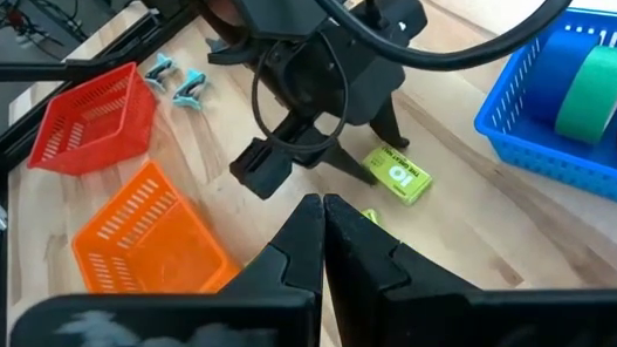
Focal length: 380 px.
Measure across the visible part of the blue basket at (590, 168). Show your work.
Actual span ≈ 12.1 cm
Opposite edges: (572, 9), (572, 184)
Span in the image = 184 - 9 = 175 px
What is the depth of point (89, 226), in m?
0.36
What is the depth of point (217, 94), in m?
0.47
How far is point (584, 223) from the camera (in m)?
0.25
